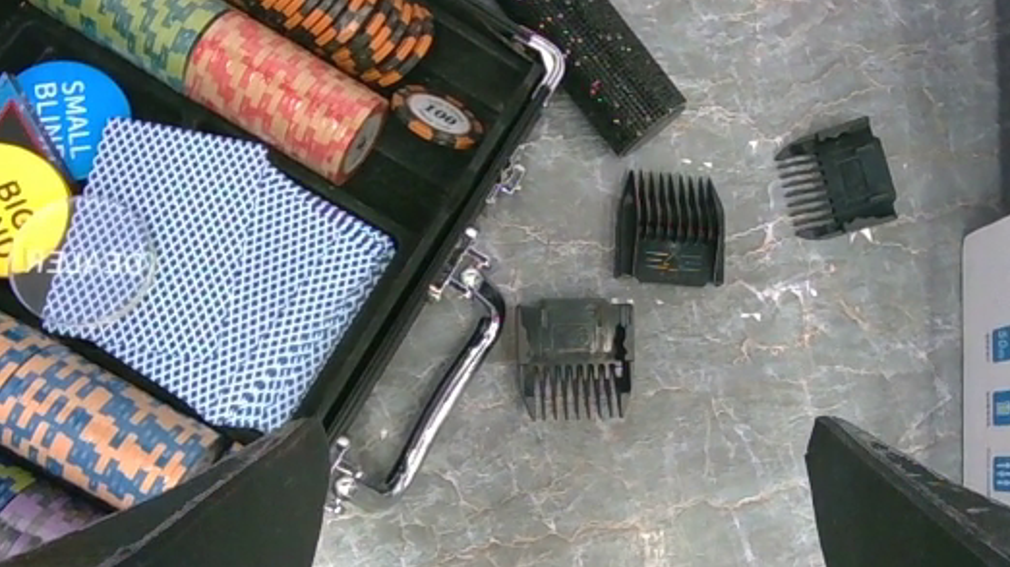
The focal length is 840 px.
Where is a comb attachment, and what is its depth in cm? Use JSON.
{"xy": [829, 165], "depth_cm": 39.8}
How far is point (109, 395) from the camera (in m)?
0.291
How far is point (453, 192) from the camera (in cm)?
32.9
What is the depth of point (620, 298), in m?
0.377
